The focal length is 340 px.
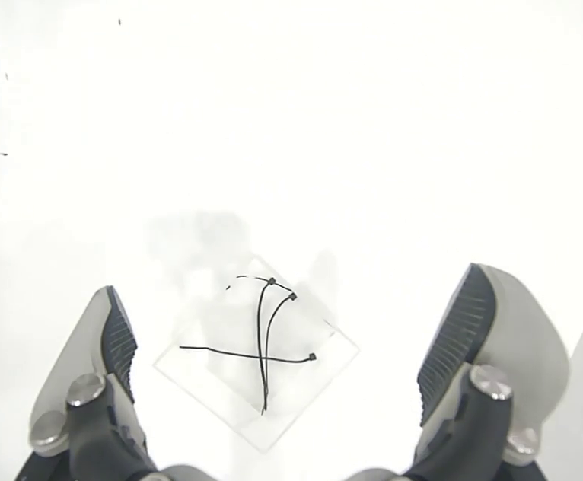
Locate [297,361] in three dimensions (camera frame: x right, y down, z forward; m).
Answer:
(0.004, 0.093, 0.253)

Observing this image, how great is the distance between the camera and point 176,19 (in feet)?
0.744

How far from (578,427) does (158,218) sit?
1.412m

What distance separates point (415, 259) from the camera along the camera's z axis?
0.261m

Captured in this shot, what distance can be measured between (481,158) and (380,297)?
0.128 meters

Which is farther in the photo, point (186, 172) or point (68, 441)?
point (186, 172)

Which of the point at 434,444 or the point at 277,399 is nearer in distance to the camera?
the point at 434,444

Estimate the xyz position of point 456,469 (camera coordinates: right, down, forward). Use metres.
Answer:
(0.031, 0.044, 0.062)

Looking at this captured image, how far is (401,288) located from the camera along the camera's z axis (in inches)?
10.27

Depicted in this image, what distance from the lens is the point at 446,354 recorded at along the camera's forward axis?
93mm

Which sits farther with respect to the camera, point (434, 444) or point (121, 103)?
point (121, 103)

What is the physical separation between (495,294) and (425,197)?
0.182 m

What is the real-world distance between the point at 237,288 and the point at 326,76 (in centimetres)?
16.0

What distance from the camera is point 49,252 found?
224 mm

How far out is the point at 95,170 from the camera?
225 mm

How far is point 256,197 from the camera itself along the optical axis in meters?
0.241

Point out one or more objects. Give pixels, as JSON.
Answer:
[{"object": "clear square sheet", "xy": [297, 392]}, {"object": "zip ties", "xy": [263, 346]}]

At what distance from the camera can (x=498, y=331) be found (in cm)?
8.3
